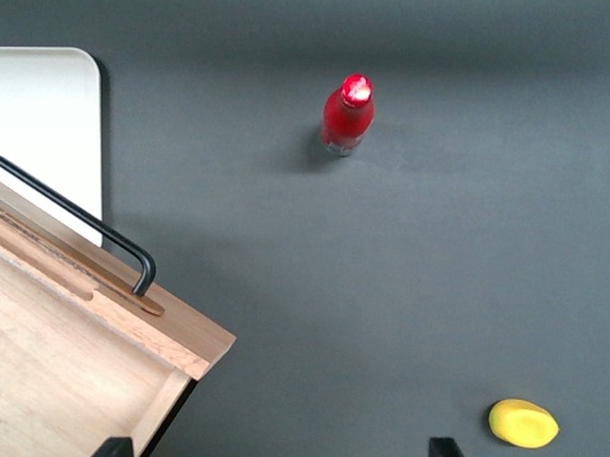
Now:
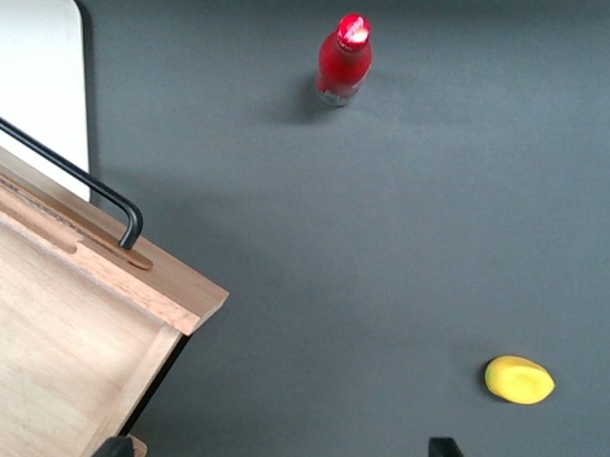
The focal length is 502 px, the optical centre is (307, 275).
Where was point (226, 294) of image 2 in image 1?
[233, 338]
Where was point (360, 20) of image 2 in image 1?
[362, 80]
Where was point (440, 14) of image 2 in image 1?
[438, 71]
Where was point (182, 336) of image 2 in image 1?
[191, 381]
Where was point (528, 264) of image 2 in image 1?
[529, 307]
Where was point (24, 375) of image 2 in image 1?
[34, 418]
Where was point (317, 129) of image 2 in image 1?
[321, 177]
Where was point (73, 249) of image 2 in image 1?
[89, 297]
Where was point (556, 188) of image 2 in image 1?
[554, 234]
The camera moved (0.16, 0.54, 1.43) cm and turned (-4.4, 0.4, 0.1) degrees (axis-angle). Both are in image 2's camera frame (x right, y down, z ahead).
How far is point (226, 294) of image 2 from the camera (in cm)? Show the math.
Same point in image 1: (233, 338)
Lens distortion: small
Without the rotation = (233, 338) rotated by (4.4, -0.4, -0.1) degrees = (230, 299)
Disparity in y = 299 - 294 = 5 px, too small to triangulate
Depth by eye ≈ 45.7 cm
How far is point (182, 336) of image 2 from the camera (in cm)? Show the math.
Same point in image 1: (191, 381)
Lens distortion: small
Without the rotation = (191, 381) rotated by (4.4, -0.4, -0.1) degrees = (189, 342)
Disparity in x = 189 - 182 = 7 px, too small to triangulate
Depth by eye ≈ 37.4 cm
